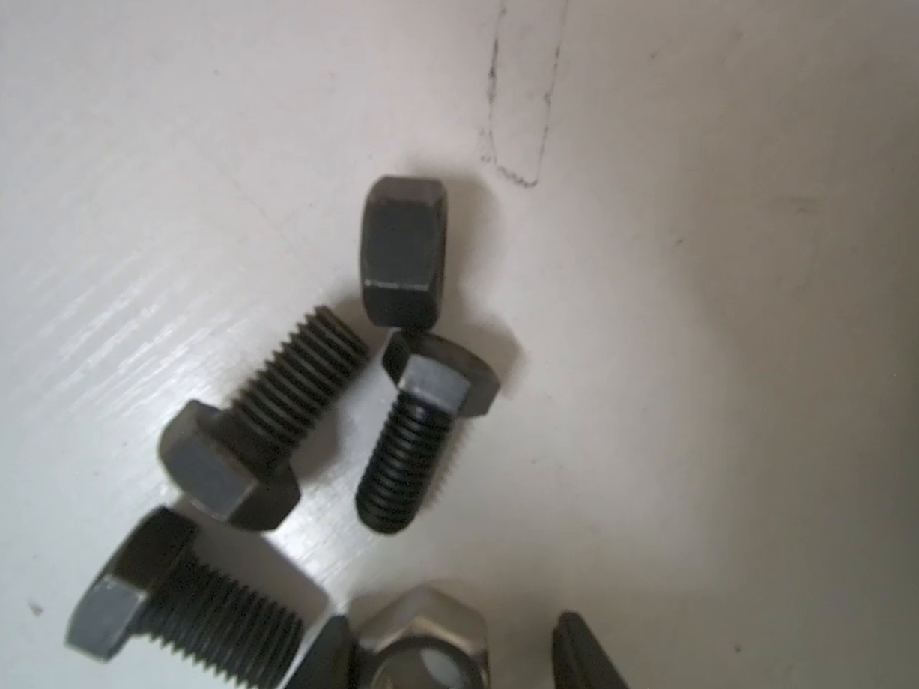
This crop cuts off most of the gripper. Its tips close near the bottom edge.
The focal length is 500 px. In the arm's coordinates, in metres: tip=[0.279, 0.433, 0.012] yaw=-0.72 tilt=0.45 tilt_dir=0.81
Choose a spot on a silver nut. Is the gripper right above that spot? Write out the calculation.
Silver nut: pixel (423, 685)
Going straight down, the gripper lands at: (447, 652)
Error right in the picture ≈ -0.005 m
Error up in the picture ≈ -0.006 m
Picture right, in the arm's axes = (cos(yaw), sin(yaw)) = (cos(-0.72), sin(-0.72)) = (0.752, -0.659)
Picture up, in the arm's axes = (-sin(yaw), cos(yaw)) = (0.659, 0.752)
Move = error right × picture right + error up × picture up = -0.005 × (0.752, -0.659) + (-0.006) × (0.659, 0.752) = (-0.008, -0.001) m
Target = tip + move = (0.279, 0.433) + (-0.008, -0.001) = (0.271, 0.432) m
Distance to move = √((-0.008)² + (-0.001)²) = 0.008 m
Lined up (within 0.02 m)? 0.008 < 0.02, so yes
